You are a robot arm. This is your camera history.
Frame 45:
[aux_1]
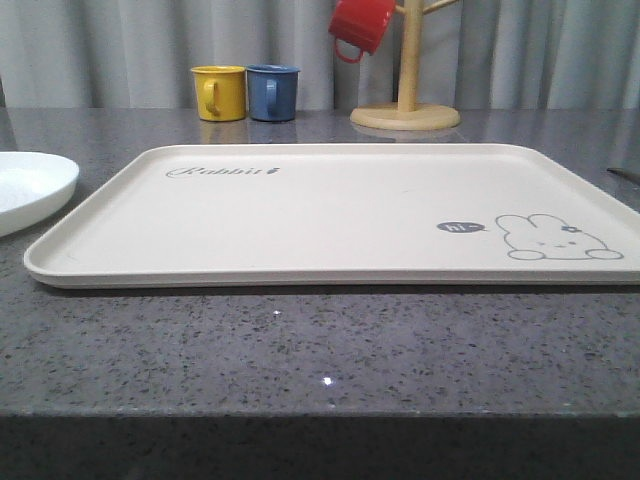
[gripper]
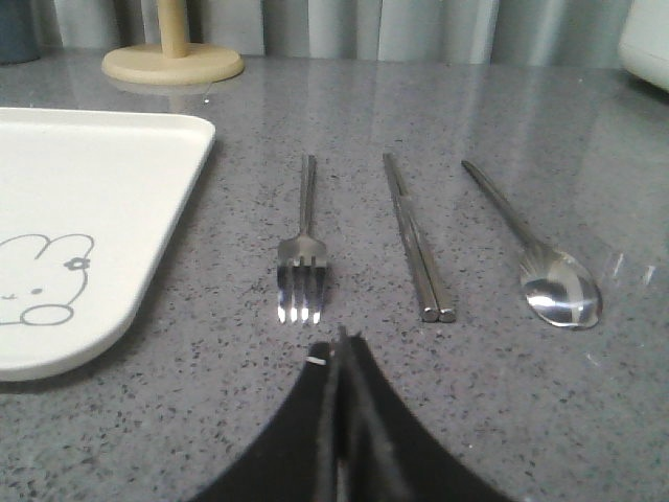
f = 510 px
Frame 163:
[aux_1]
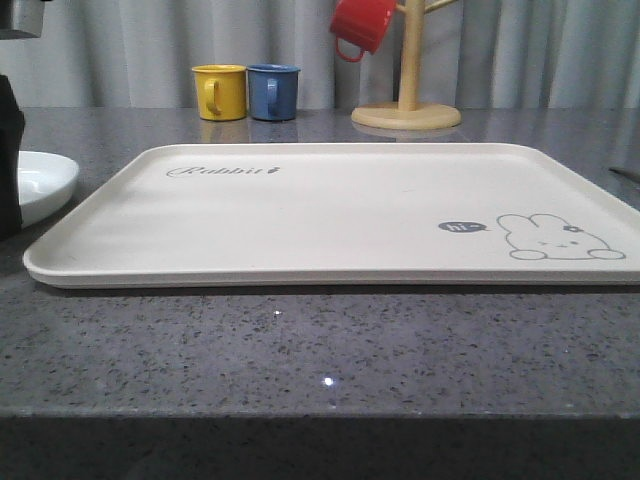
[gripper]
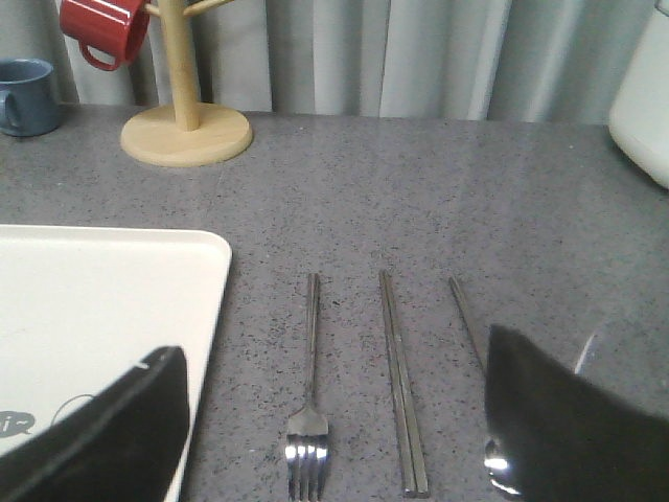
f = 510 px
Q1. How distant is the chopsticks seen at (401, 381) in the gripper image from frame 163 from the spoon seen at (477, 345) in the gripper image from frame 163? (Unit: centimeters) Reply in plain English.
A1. I get 6.8 cm.

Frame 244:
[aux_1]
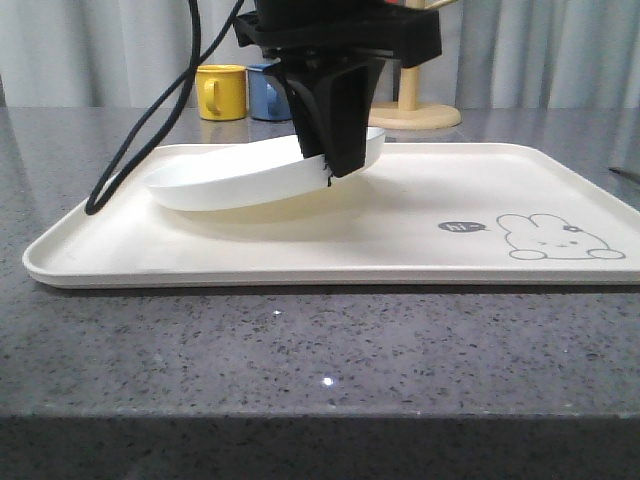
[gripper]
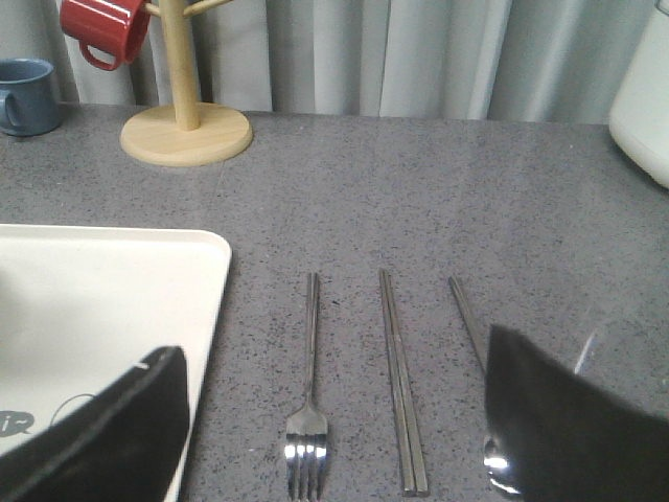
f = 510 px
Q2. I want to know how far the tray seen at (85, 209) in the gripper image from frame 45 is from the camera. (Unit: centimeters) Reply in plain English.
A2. About 29.4 cm.

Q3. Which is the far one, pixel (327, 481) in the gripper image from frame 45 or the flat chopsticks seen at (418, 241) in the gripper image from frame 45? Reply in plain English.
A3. I think the flat chopsticks seen at (418, 241) in the gripper image from frame 45.

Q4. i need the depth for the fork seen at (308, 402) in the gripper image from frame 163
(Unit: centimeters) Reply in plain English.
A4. It's about 32.3 cm away.

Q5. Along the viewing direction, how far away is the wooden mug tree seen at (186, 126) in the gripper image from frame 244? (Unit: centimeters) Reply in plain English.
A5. 59.4 cm.

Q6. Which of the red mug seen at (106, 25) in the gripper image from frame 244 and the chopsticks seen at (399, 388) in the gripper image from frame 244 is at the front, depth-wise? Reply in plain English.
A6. The chopsticks, I think.

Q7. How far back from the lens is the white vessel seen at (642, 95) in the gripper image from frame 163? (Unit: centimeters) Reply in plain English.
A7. Looks like 54.4 cm.

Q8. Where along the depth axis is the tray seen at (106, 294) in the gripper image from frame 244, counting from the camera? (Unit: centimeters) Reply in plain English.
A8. Roughly 39.6 cm from the viewpoint.

